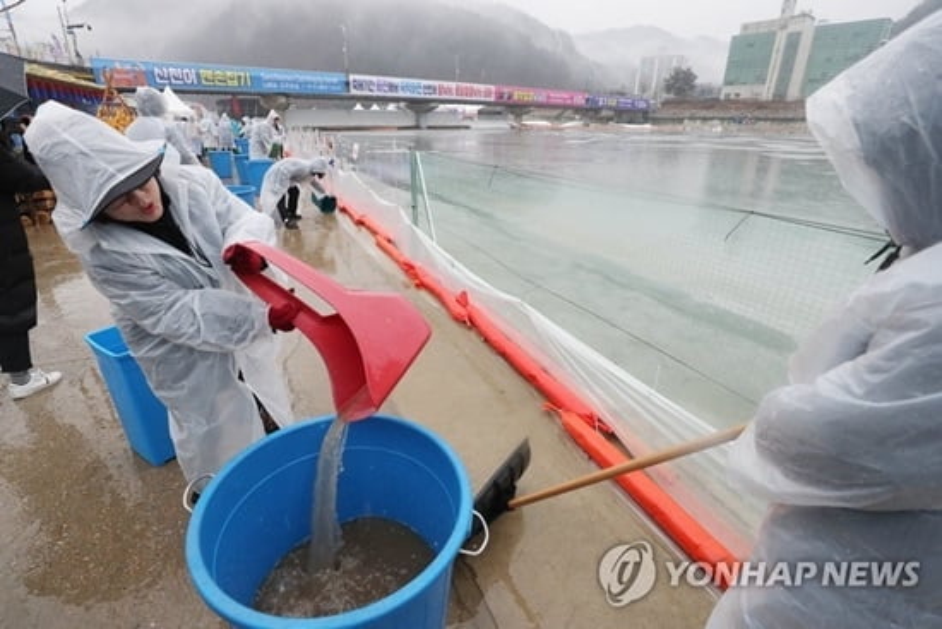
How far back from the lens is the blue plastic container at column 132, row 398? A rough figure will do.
2.0 metres
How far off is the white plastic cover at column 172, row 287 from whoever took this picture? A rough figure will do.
1.6 metres
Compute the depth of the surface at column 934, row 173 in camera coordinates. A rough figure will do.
0.8 metres
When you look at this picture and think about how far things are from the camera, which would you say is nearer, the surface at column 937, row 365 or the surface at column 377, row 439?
the surface at column 937, row 365
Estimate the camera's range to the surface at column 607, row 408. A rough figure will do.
2.3 metres
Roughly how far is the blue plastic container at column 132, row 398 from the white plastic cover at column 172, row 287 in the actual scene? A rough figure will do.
0.7 metres
